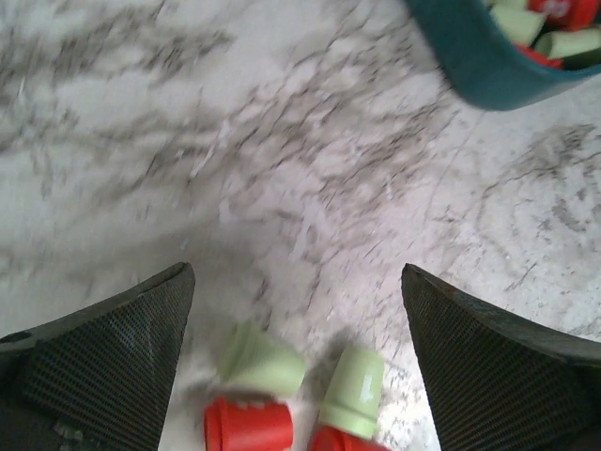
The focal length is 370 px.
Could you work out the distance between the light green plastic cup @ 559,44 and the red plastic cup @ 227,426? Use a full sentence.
The light green plastic cup @ 559,44 and the red plastic cup @ 227,426 are 360 millimetres apart.
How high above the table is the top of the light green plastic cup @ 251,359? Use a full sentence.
The top of the light green plastic cup @ 251,359 is 35 millimetres above the table.
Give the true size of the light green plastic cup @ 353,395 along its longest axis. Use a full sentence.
The physical length of the light green plastic cup @ 353,395 comes to roughly 43 millimetres.
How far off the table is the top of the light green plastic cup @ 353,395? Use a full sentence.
Measured up from the table, the highest point of the light green plastic cup @ 353,395 is at 35 millimetres.
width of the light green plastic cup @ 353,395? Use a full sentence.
The breadth of the light green plastic cup @ 353,395 is about 27 millimetres.
